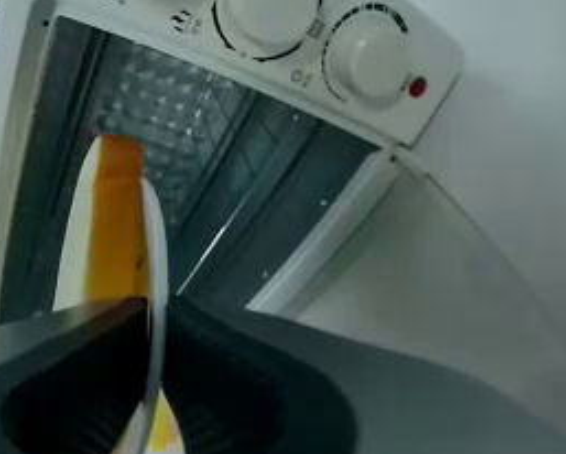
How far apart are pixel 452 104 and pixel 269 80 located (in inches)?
5.38

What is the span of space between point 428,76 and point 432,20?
3.2 centimetres

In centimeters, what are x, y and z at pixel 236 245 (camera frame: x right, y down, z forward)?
(-4.4, 1.9, 33.7)

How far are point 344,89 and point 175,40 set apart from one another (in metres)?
0.094

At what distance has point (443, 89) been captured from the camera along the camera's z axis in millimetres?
203

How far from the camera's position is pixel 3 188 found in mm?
152

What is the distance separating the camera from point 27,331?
0.219 feet

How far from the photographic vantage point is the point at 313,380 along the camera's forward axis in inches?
2.88

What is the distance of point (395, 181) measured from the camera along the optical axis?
249 millimetres

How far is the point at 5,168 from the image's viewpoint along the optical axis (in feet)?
0.470

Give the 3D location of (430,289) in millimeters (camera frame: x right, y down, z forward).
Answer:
(90, 39, 217)

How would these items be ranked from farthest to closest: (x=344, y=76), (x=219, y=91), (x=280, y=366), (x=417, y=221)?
1. (x=219, y=91)
2. (x=417, y=221)
3. (x=344, y=76)
4. (x=280, y=366)

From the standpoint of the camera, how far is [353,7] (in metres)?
0.148

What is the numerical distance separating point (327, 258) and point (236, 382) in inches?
7.89

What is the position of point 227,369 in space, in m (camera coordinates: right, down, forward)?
(-0.012, 0.035, 0.084)

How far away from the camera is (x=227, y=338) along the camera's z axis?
88mm

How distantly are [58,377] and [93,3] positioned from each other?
140 mm

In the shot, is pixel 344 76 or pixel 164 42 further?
pixel 344 76

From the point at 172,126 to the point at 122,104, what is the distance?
0.075 meters

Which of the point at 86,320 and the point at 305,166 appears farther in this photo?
the point at 305,166

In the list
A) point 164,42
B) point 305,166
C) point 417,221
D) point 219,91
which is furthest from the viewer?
point 219,91

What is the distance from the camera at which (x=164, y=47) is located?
0.442 feet

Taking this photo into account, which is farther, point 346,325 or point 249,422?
point 346,325
